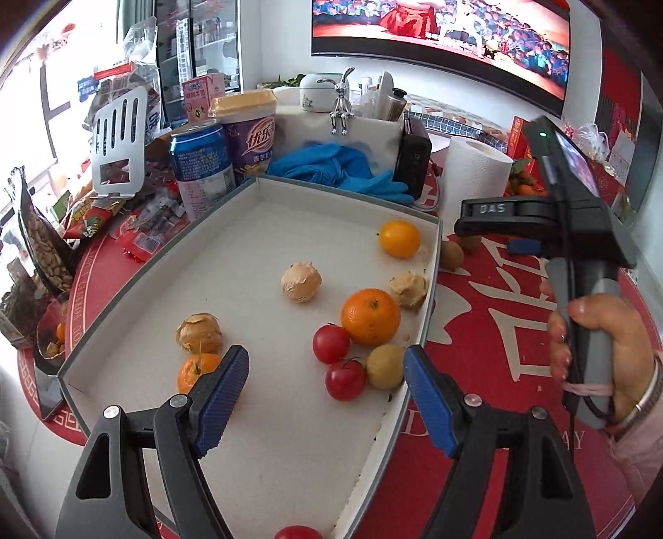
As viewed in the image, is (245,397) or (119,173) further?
(119,173)

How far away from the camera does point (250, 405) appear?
0.14 m

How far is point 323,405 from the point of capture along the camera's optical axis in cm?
13.9

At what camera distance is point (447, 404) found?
0.228 feet

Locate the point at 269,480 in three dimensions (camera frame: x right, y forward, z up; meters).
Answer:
(-0.031, 0.106, -0.108)

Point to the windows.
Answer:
[29, 137]

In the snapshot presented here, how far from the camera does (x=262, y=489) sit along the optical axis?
101mm

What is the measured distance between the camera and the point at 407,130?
26.2cm

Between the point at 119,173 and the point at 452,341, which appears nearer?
the point at 452,341

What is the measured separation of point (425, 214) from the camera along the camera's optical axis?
0.712 ft

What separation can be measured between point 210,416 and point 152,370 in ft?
0.38

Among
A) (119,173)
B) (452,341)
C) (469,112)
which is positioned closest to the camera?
(452,341)

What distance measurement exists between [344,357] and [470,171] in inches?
8.79

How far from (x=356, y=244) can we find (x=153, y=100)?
36.7 cm

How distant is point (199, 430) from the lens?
2.40 inches

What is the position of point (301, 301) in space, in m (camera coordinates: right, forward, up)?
(-0.017, 0.184, -0.013)

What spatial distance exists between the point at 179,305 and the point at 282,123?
0.799 ft

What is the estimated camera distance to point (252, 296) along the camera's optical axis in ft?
0.63
